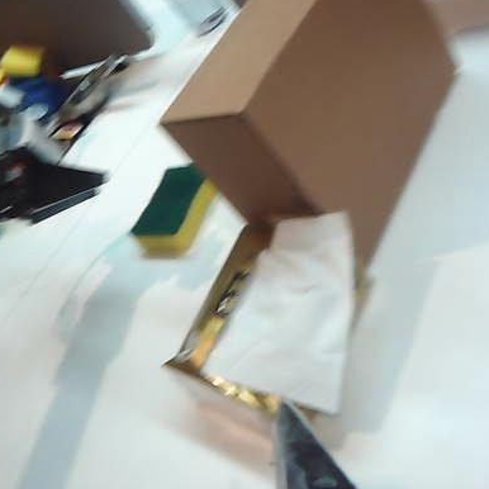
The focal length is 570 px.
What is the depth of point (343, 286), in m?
0.378
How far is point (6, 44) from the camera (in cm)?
122.5
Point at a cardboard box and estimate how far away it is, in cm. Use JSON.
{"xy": [305, 115], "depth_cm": 39.0}
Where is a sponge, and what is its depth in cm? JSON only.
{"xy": [167, 224], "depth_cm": 59.4}
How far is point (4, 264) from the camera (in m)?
0.827
